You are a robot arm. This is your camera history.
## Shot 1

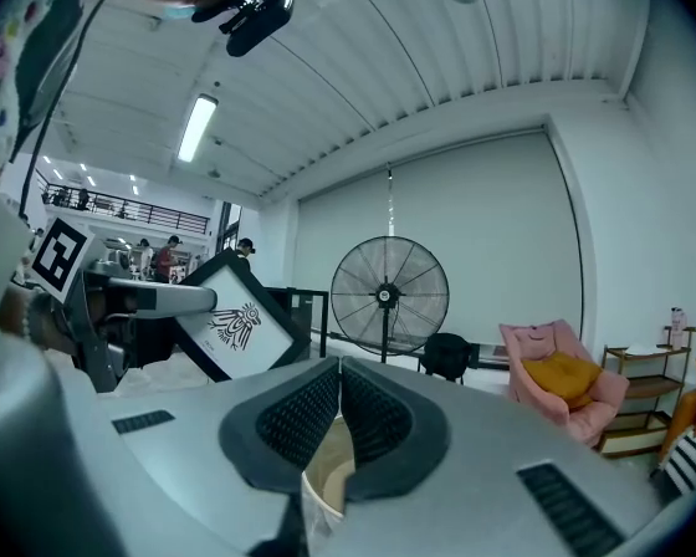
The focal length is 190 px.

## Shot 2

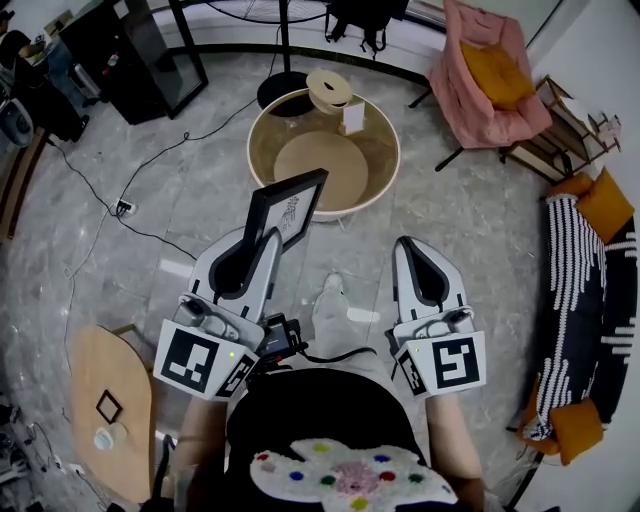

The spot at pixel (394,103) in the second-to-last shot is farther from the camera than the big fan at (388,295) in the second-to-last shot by 0.22 m.
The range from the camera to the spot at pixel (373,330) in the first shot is 1.30 m.
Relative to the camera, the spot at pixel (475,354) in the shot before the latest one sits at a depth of 1.41 m.
